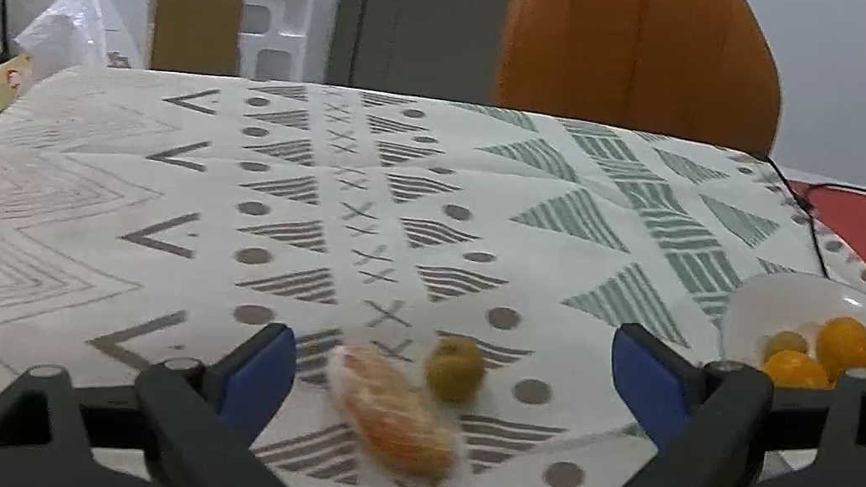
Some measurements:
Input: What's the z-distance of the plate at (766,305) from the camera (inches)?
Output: That's 13.0 in.
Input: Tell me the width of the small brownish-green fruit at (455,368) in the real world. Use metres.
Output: 0.026 m wide.
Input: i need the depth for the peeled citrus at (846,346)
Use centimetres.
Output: 30.6 cm or so.
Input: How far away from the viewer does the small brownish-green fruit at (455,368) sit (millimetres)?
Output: It's 261 mm away.
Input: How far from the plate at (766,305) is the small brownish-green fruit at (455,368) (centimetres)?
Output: They're about 19.7 cm apart.
